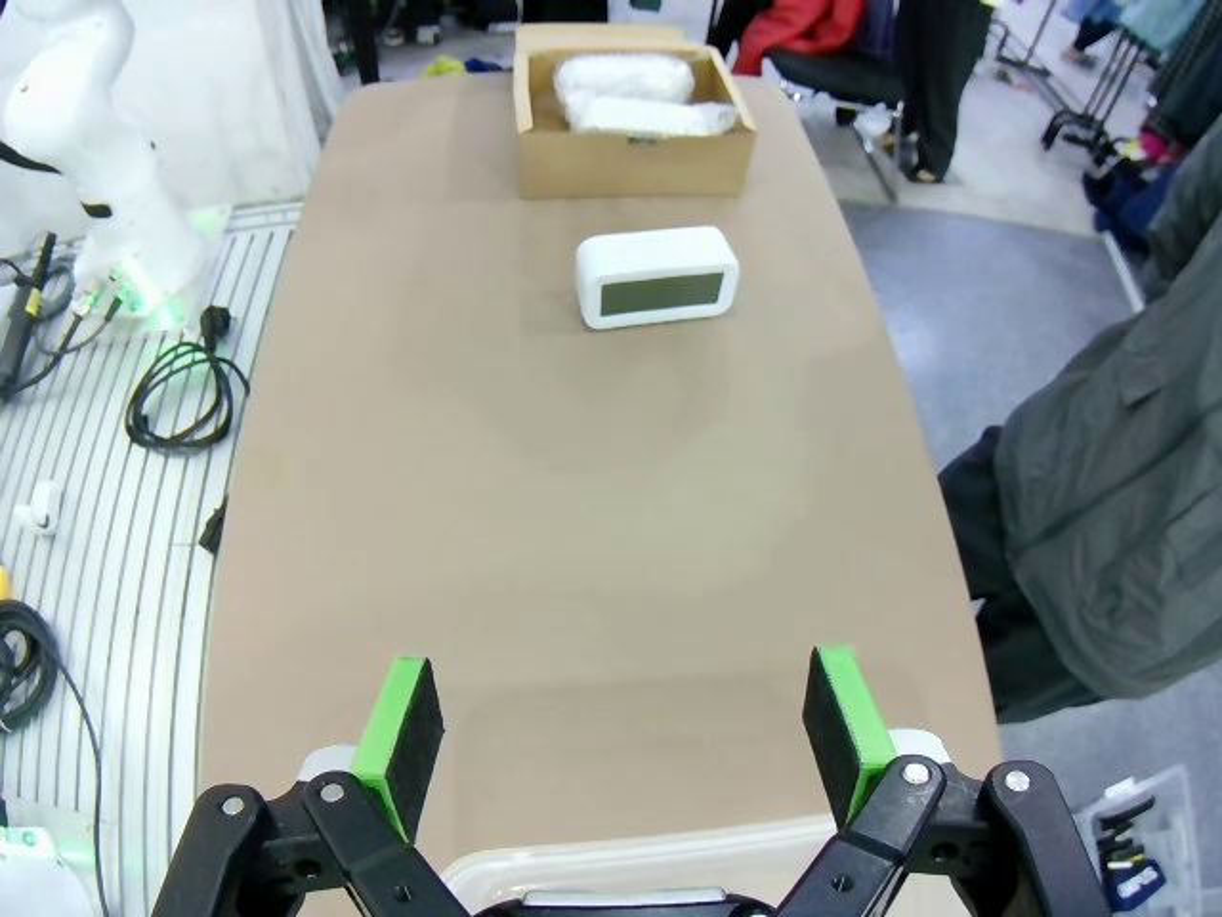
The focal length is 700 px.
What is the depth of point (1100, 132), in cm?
240.0
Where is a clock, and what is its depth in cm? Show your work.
Location: (659, 276)
Opposite edges: (576, 285), (738, 267)
Apparent span = √((738 − 576)² + (285 − 267)²) = 163 px
True span ≈ 14.0 cm
Depth = focal length × true span ÷ apparent span = 700 × 14.0 ÷ 163 = 60.1 cm
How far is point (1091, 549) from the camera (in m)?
0.559
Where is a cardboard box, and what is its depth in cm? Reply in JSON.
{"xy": [562, 163], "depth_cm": 65.9}
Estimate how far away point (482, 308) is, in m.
0.618
